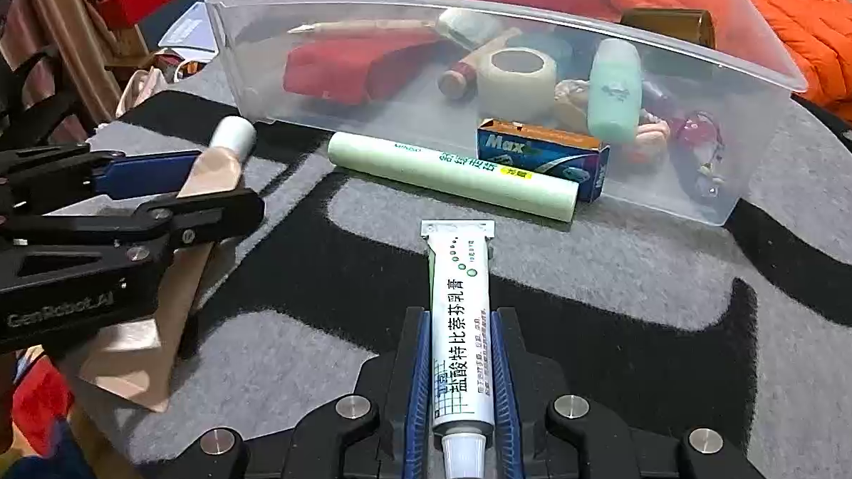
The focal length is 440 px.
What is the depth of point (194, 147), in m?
0.213
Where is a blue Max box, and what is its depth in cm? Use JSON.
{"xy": [541, 155], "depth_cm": 16.2}
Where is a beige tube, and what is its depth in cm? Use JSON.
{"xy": [214, 168], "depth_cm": 17.0}
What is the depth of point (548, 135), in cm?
15.9
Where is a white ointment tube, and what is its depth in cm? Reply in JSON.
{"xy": [459, 311], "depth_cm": 11.9}
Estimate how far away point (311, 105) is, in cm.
20.2
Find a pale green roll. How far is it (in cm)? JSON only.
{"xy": [455, 176], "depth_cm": 16.7}
